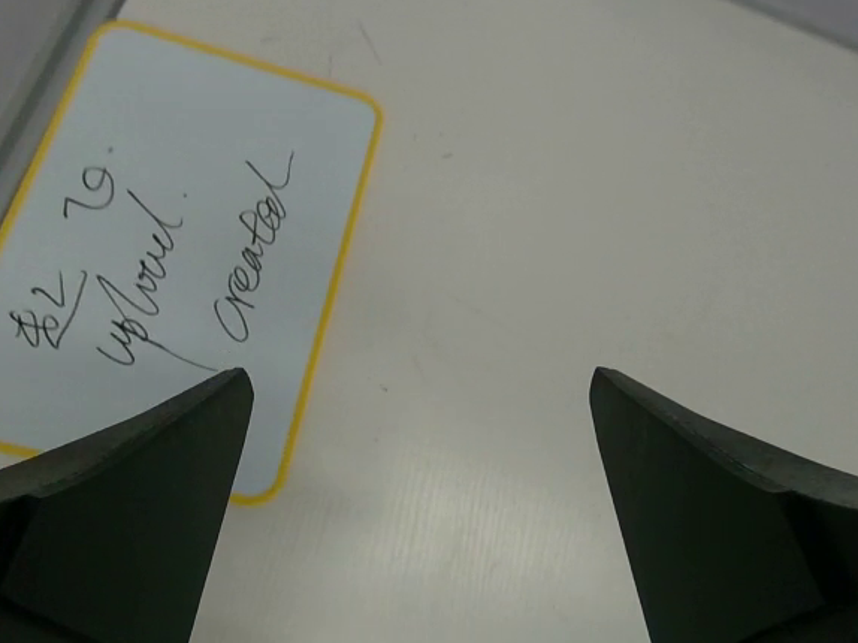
> How far ahead along the tool axis is the whiteboard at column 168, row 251 from the TCP? Roughly is fine.
8 in
> Is the gripper to the left of the whiteboard in the image? Reply YES or NO.
NO
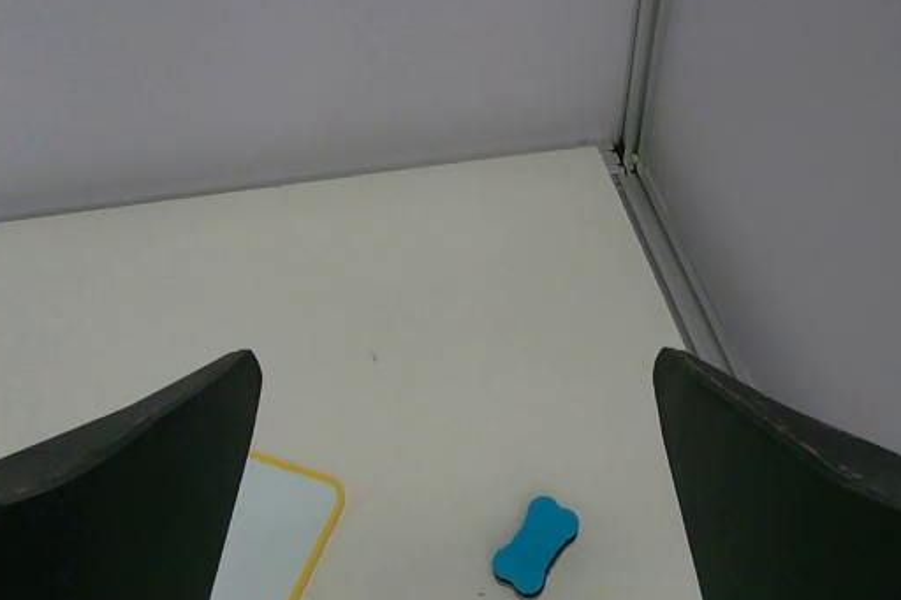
> How far ahead along the tool axis is the blue eraser from the TCP? Roughly is fine.
3 in
> Is the gripper to the left of the blue eraser in the image? Reply YES or NO.
YES
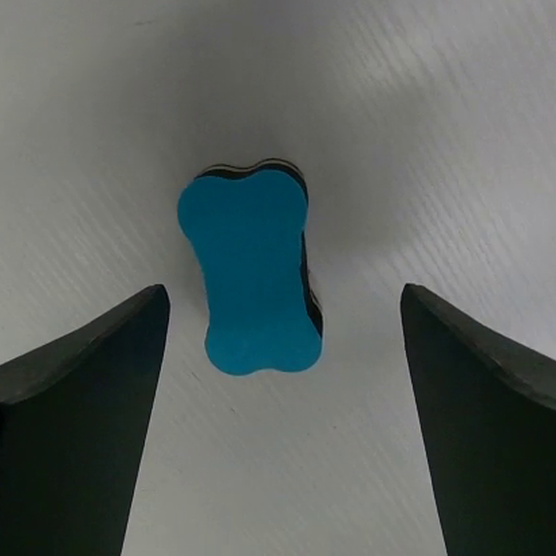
> How far ahead along the tool axis is the blue eraser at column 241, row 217 from the TCP? Roughly is fine.
1 in
> Is the gripper to the left of the blue eraser in the image? Reply YES or NO.
NO
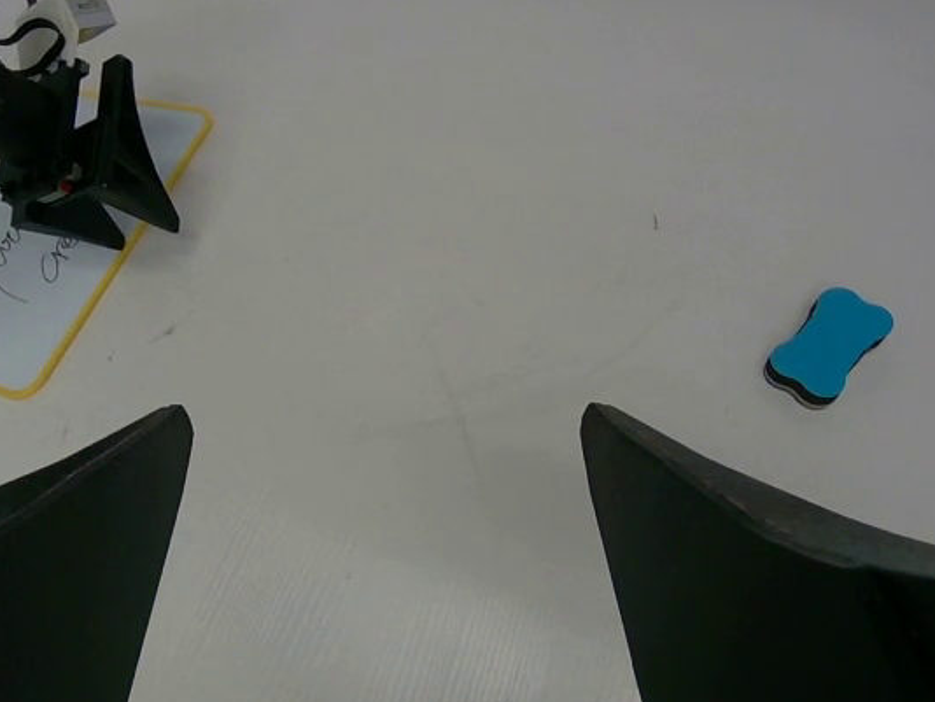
> How far ahead along the tool axis is the blue eraser from the TCP? Roughly is fine.
7 in
> Is the gripper to the left of the blue eraser in the image? Reply YES or NO.
YES
